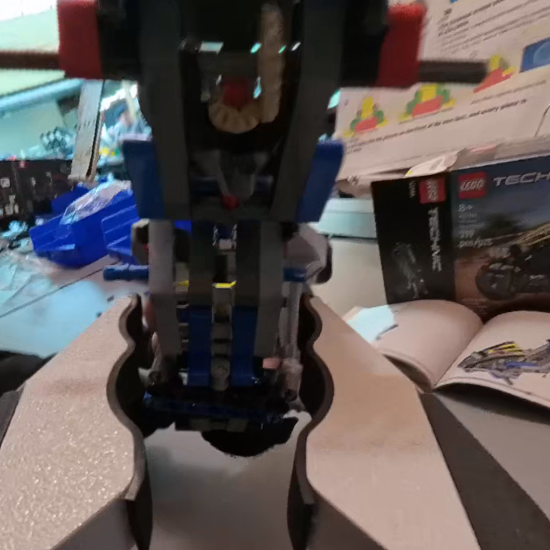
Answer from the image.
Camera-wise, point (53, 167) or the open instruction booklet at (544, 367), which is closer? The open instruction booklet at (544, 367)
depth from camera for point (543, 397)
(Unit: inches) 12.1in
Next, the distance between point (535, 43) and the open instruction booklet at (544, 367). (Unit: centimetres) 30.9cm
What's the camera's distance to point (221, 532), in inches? 10.4in
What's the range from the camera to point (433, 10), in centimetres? 55.6cm
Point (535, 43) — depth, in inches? 18.5in
